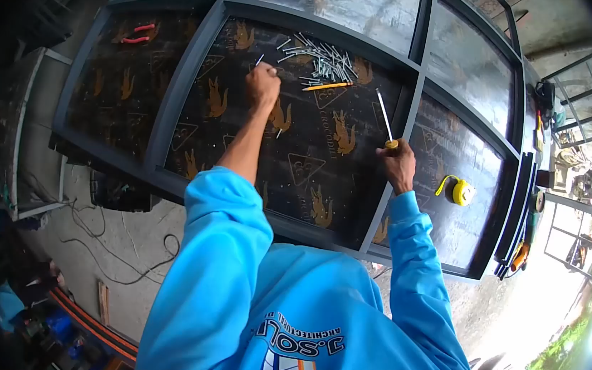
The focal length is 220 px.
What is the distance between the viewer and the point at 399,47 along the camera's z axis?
1.640 feet

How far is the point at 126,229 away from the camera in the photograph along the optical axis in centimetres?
124.4

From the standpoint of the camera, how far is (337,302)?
284 mm

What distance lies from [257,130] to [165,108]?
0.29 m

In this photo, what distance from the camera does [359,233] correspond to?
54.3 centimetres

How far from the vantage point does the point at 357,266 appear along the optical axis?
44.0cm

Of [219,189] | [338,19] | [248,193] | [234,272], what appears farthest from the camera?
[338,19]

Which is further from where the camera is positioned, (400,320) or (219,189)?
(400,320)

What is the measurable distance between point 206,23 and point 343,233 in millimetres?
674

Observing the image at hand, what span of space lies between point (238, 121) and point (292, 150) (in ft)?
0.49

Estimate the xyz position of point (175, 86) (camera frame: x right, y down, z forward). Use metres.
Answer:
(-0.301, -0.247, 0.447)

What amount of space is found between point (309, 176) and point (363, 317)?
0.35 metres

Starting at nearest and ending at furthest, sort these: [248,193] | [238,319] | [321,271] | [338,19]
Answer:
[238,319]
[248,193]
[321,271]
[338,19]

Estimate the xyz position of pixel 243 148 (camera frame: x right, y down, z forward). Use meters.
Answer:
(-0.080, -0.056, 0.327)

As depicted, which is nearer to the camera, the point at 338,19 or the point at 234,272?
the point at 234,272

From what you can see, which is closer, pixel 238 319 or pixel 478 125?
pixel 238 319

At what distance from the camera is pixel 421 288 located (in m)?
0.30

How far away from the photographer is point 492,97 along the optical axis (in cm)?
52.7

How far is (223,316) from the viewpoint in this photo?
0.15m

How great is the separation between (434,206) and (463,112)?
0.32m

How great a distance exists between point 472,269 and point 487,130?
1.685ft

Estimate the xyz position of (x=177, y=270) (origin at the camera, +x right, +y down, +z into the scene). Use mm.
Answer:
(-111, 78, 171)

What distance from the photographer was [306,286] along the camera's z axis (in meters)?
0.30
